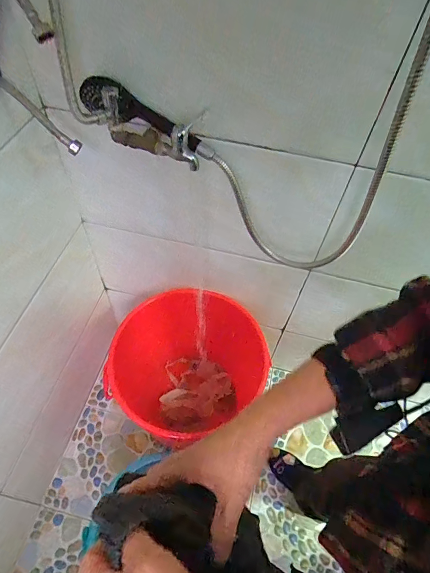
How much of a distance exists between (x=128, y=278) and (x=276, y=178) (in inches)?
23.46

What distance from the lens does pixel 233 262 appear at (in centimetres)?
95.4

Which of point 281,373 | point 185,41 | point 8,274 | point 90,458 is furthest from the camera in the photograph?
point 281,373

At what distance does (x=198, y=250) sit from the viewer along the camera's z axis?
0.949 m

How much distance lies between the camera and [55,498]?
3.573ft

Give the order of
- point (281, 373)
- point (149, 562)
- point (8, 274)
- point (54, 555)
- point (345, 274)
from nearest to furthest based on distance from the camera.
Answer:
point (149, 562) < point (8, 274) < point (345, 274) < point (54, 555) < point (281, 373)

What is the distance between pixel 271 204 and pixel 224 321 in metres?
0.437

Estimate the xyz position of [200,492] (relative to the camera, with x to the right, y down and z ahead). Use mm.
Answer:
(-15, 206, 365)

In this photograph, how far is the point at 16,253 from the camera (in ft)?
2.511

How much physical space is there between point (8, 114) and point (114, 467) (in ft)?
3.343

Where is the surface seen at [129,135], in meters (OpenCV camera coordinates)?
(-0.148, -0.261, 0.631)

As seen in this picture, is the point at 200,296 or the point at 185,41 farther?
the point at 200,296

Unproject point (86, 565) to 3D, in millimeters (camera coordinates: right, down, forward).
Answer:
(-99, 215, 282)

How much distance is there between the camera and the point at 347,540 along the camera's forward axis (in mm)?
392

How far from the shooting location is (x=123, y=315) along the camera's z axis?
1.267 meters

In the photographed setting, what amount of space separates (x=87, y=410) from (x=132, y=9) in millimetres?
1123

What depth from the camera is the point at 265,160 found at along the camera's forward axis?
0.680 metres

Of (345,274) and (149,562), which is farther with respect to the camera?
(345,274)

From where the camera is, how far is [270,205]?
30.48 inches

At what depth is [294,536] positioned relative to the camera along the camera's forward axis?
3.515 feet

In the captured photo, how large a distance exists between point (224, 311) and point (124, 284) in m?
0.336

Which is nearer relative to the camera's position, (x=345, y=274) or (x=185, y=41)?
(x=185, y=41)
